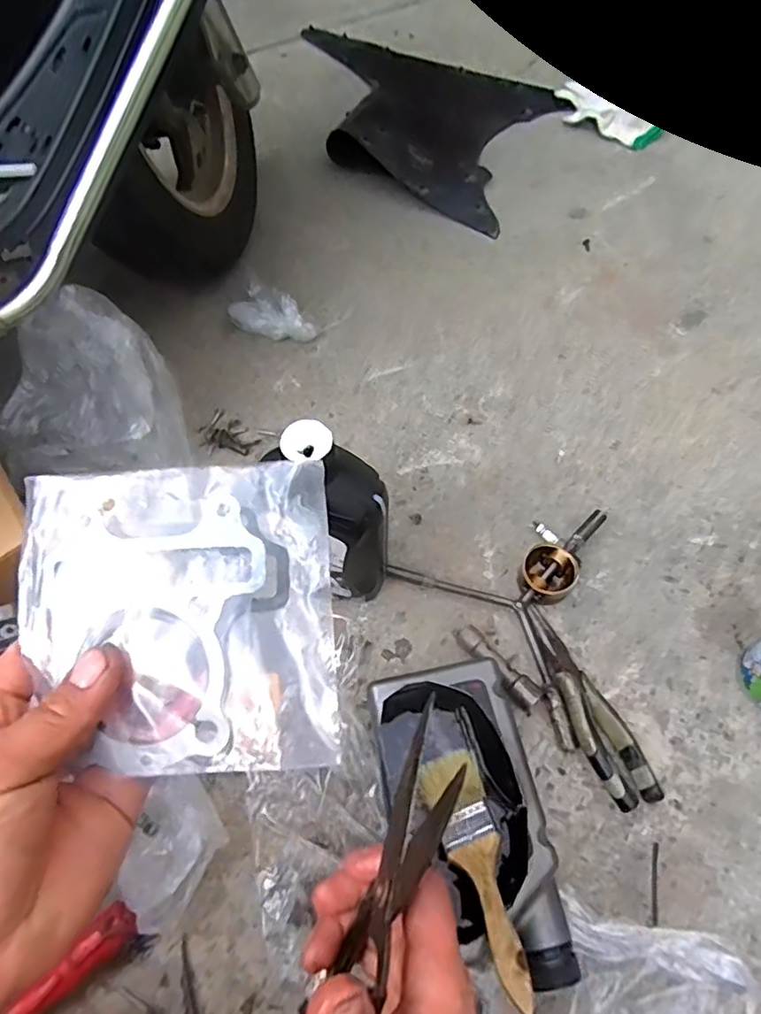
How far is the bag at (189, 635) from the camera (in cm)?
27.1
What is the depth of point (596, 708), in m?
0.52
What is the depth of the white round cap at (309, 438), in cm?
42.6
